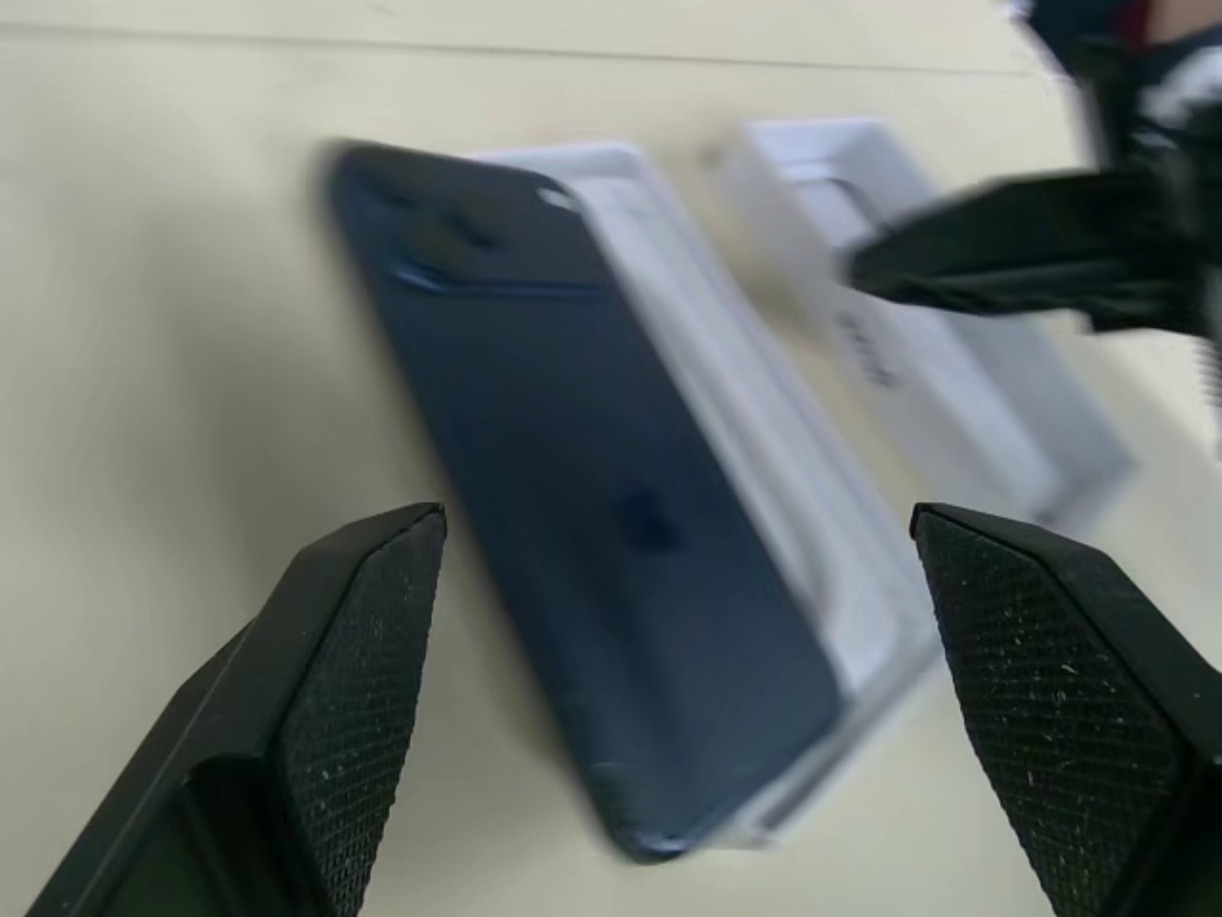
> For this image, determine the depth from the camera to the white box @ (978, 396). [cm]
Somewhere near 31 centimetres.
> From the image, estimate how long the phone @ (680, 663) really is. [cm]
I'd say 16 centimetres.
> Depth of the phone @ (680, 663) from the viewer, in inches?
I'd say 6 inches.
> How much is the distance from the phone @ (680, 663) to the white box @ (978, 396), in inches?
About 9 inches.
